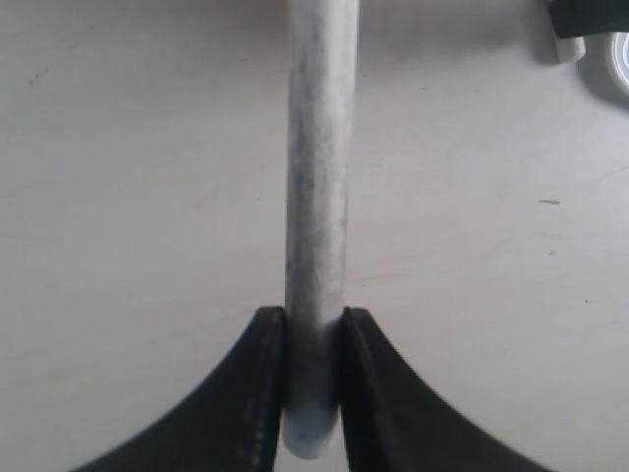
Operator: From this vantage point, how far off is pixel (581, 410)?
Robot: 313 millimetres.
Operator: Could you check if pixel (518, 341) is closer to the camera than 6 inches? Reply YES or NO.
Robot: NO.
